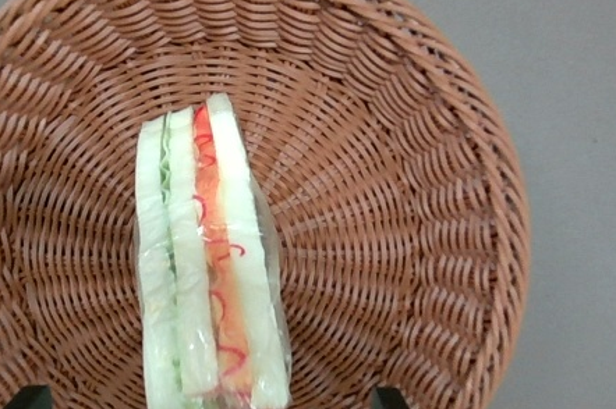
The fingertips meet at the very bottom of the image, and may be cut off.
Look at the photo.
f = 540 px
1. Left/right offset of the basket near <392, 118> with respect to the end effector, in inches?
right 3.2 inches
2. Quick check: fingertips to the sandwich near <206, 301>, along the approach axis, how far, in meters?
approx. 0.035 meters
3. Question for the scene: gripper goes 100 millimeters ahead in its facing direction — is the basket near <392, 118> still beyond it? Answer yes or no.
yes
